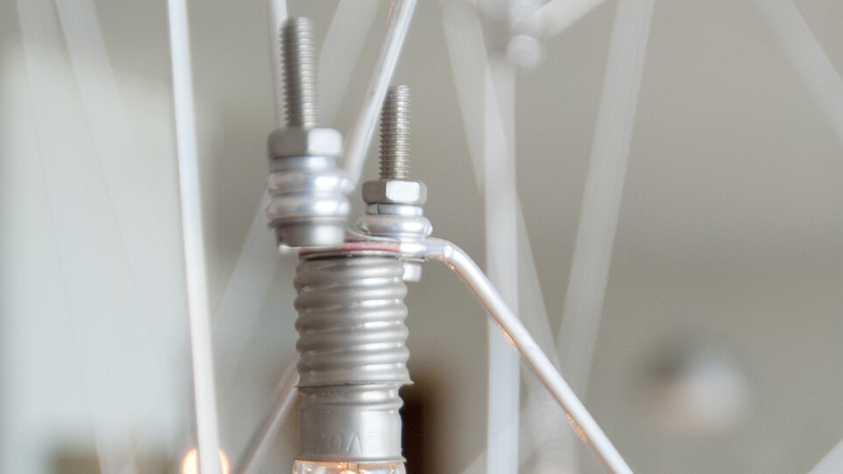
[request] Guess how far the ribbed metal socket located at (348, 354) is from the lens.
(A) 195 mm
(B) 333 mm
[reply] B
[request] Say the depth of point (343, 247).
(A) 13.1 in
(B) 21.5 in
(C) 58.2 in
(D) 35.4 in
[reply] A
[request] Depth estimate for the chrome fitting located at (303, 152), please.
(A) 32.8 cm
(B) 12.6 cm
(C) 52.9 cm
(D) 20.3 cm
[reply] A
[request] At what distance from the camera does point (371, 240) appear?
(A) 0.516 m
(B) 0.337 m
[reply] B
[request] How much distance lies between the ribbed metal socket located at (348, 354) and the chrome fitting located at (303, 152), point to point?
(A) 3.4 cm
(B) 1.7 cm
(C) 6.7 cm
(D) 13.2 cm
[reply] A
